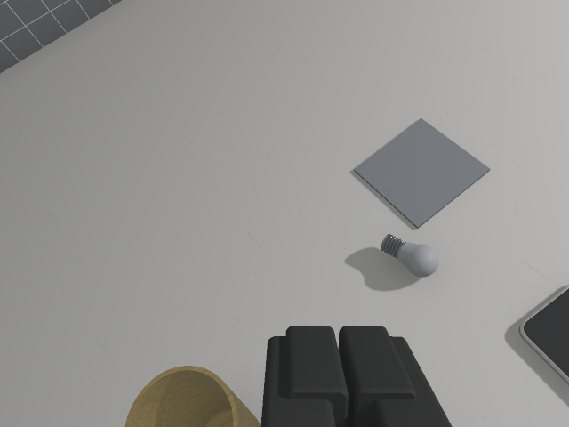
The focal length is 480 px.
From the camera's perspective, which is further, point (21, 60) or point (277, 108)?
point (21, 60)

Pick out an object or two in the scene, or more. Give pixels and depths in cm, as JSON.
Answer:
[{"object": "bulb", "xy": [412, 255], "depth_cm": 39.1}, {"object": "tile", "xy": [420, 172], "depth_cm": 45.3}]

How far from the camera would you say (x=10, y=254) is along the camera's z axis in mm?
527

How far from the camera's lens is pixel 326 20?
1.947 feet

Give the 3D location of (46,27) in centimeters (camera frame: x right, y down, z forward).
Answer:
(-34.5, -27.0, 69.5)

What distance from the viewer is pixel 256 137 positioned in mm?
527

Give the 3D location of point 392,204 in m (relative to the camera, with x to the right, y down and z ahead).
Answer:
(0.100, -0.009, 0.443)

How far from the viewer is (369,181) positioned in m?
0.461

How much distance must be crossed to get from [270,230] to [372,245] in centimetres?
9.8

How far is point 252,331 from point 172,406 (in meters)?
0.099

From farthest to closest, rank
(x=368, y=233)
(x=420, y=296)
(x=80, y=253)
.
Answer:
1. (x=80, y=253)
2. (x=368, y=233)
3. (x=420, y=296)

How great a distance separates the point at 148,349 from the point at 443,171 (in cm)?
31.5

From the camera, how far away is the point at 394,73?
0.525 meters

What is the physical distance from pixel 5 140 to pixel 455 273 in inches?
22.58

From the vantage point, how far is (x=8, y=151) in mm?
613

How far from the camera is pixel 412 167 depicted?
0.458m

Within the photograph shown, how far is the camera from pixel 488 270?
0.395 meters
